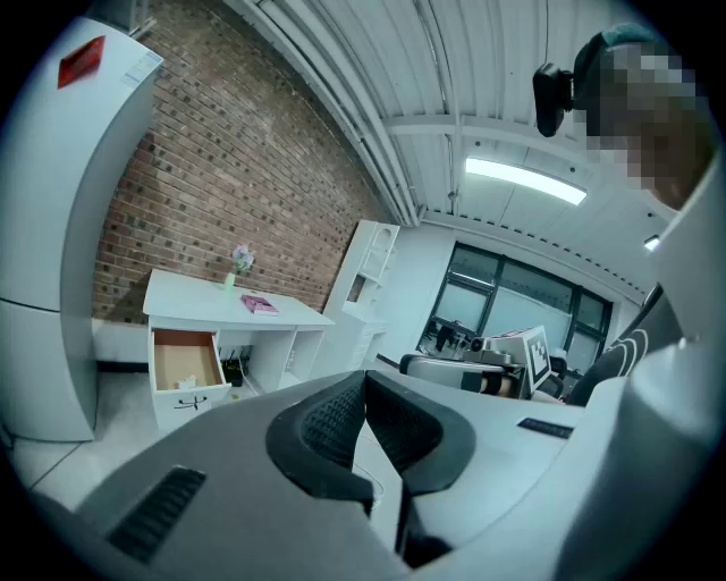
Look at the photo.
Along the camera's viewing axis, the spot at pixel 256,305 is 930 mm out.
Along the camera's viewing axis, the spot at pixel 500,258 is 2810 mm out.
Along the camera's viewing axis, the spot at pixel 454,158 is 1642 mm out.
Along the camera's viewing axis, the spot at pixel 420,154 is 1863 mm out.
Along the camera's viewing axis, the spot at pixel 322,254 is 1963 mm out.
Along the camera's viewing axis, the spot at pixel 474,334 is 2661 mm out.
